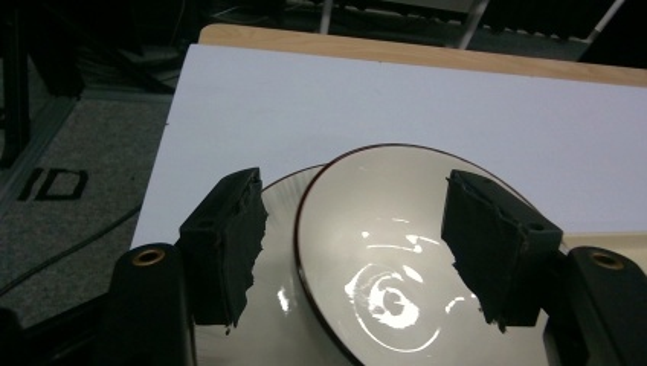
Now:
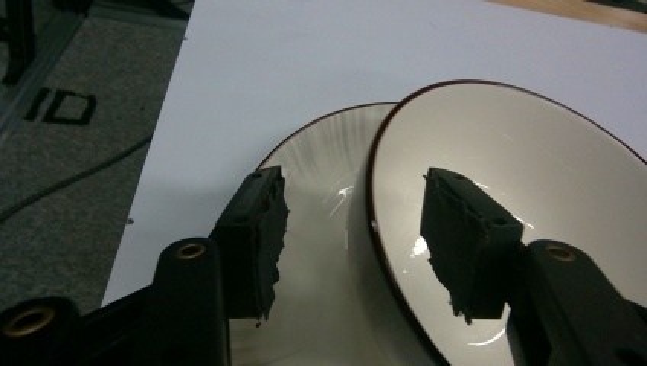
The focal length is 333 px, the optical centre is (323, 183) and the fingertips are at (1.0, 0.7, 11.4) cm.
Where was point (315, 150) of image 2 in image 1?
[273, 206]
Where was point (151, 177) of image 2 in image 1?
[140, 238]
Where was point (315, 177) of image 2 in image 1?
[275, 228]
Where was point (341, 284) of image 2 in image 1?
[302, 315]
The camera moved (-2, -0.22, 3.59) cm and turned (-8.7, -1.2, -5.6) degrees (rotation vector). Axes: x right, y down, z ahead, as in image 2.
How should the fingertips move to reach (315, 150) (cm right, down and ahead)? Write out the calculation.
Same point in image 1: (273, 206)
Lens distortion: small
Without the rotation = (273, 206) rotated by (8.7, 1.2, 5.6) degrees = (280, 151)
Shift in x = 280 − 315 = -35 px
Pixels from centre = 280 − 323 = -43 px
Depth = (focal length × move right − pixels from centre × move ahead) / shift = (333 × (-2) − (-43) × 3.59) / (-35) = (-666 − (-154.37)) / (-35) = -511.63 / (-35) = 14.6 cm
Right of the camera = (x − centre x) × depth / focal length = (315 − 323) × 14.6 / 333 = -0.4 cm
Down from the camera = (y − centre y) × depth / focal length = (150 − 183) × 14.6 / 333 = -1.4 cm
Offset = (right, down, depth) − fingertips = (-0.4, -1.4, 14.6) − (1.0, 0.7, 11.4) = (-1.4, -2.1, 3.2) cm
Between the fingers? no
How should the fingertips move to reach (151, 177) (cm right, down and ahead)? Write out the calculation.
Same point in image 1: (140, 238)
Lens distortion: small
Without the rotation = (140, 238) rotated by (8.7, 1.2, 5.6) degrees = (149, 169)
Shift in y = 169 − 177 = -8 px, too small to triangulate
Estimated depth ≈ 15.3 cm
Right of the camera = (x − centre x) × depth / focal length = (151 − 323) × 15.3 / 333 = -7.9 cm
Down from the camera = (y − centre y) × depth / focal length = (177 − 183) × 15.3 / 333 = -0.3 cm
Offset = (right, down, depth) − fingertips = (-7.9, -0.3, 15.3) − (1.0, 0.7, 11.4) = (-8.9, -1.0, 3.9) cm
Between the fingers? no
